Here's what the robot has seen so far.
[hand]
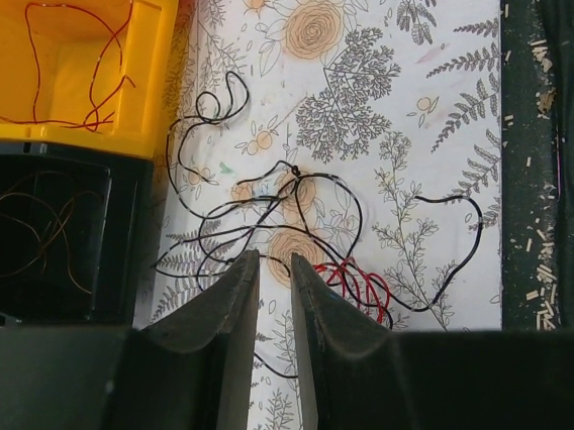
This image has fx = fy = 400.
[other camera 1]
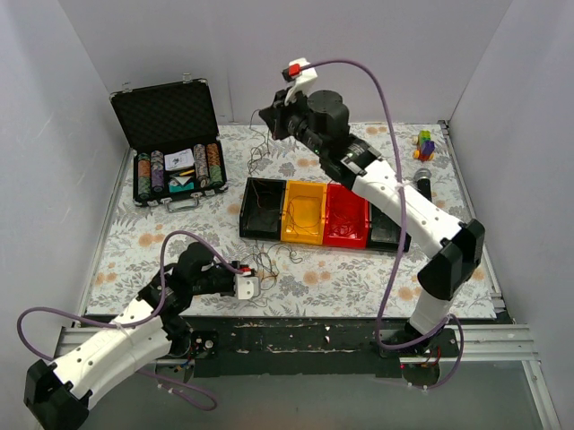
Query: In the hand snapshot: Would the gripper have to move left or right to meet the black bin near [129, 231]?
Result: Left, I think.
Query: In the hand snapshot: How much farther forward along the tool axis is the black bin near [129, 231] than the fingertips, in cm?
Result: 8.0 cm ahead.
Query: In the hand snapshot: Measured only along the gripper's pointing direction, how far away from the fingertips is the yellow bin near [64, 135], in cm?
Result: That'd be 11.5 cm.
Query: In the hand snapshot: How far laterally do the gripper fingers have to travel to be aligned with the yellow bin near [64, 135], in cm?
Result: Roughly 13.5 cm to the left.
